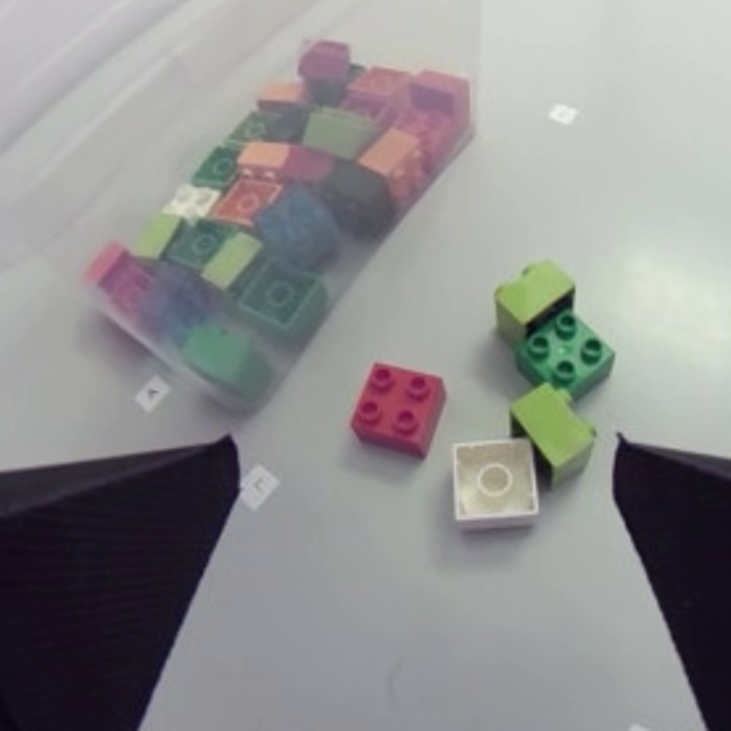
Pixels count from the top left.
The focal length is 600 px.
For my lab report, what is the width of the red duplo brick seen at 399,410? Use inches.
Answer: 1.3
